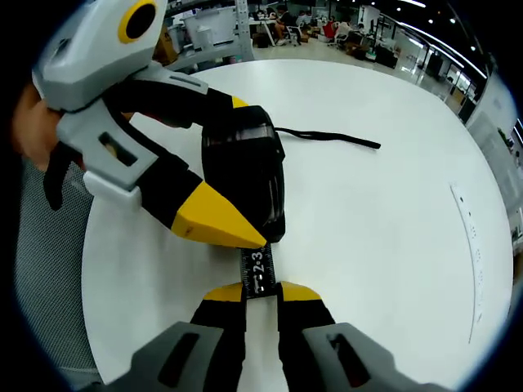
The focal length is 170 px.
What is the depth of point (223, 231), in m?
0.078
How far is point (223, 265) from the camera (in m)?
0.135
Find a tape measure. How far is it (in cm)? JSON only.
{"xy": [258, 278], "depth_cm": 11.0}
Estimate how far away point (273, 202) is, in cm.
9.8
